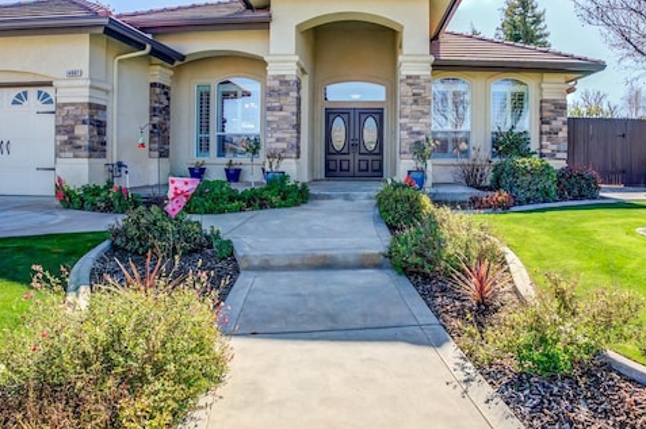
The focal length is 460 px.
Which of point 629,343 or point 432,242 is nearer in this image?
point 629,343

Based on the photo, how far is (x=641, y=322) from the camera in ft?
10.8

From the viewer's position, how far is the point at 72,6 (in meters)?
11.4

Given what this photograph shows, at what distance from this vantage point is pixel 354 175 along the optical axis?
1356cm

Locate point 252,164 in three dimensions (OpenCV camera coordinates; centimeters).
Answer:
(-174, -128, 1159)

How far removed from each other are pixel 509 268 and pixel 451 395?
2.55m

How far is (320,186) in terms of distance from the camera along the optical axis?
11550mm

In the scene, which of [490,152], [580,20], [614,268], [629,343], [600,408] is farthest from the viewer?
[490,152]

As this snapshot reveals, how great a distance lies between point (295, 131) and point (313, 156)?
7.75 ft

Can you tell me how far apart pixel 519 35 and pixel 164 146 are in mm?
26521

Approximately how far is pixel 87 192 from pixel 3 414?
7546 millimetres

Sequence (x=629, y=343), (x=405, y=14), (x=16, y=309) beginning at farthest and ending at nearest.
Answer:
1. (x=405, y=14)
2. (x=16, y=309)
3. (x=629, y=343)

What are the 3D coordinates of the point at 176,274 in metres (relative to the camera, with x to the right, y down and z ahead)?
(-1.58, 0.64, 5.20)

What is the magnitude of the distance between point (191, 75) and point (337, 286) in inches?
396

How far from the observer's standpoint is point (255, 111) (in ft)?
42.1

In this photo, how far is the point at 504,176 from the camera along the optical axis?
1044 cm

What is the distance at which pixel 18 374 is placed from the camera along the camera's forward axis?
2.65 metres

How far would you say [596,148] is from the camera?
14140 mm

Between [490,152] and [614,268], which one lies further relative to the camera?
[490,152]

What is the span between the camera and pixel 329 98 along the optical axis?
13298 millimetres

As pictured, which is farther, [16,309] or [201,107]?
[201,107]

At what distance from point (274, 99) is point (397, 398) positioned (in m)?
8.80

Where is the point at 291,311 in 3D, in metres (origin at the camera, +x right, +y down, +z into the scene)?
(-0.26, 0.86, 4.16)
